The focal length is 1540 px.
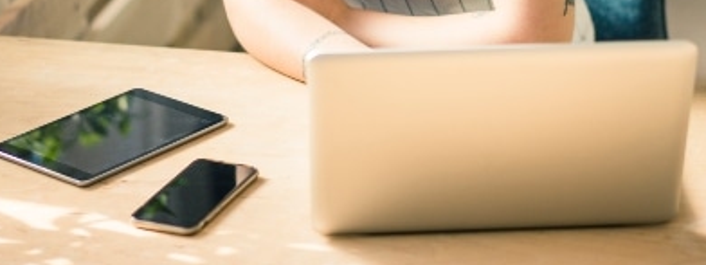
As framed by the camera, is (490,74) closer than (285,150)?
Yes

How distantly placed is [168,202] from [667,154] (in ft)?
1.36

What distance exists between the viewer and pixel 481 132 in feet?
3.94

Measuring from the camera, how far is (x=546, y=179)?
1228mm

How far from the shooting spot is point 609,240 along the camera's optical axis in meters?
1.24

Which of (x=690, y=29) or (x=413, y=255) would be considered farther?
(x=690, y=29)

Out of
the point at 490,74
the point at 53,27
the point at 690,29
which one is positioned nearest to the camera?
the point at 490,74

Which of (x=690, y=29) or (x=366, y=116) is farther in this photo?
(x=690, y=29)

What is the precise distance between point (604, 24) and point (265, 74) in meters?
0.48

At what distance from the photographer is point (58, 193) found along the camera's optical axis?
1334mm

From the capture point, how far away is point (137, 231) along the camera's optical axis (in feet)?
4.18

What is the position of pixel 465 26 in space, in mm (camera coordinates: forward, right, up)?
(1632, 119, 113)

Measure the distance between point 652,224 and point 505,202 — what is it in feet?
0.42

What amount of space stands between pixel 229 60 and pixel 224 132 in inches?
7.5

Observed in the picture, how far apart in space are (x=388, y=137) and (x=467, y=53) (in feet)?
0.31

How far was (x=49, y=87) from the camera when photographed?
60.9 inches

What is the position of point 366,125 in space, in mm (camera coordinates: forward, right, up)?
(1193, 10, 6)

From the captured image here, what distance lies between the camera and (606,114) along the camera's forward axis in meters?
1.19

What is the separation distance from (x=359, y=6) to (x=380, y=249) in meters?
0.63

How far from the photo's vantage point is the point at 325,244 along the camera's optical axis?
1.25 metres

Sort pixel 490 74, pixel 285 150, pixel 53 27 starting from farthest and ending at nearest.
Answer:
pixel 53 27
pixel 285 150
pixel 490 74

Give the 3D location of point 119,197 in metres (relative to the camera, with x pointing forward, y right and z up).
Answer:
(1.33, -0.20, -0.05)

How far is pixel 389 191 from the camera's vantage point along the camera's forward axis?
123cm
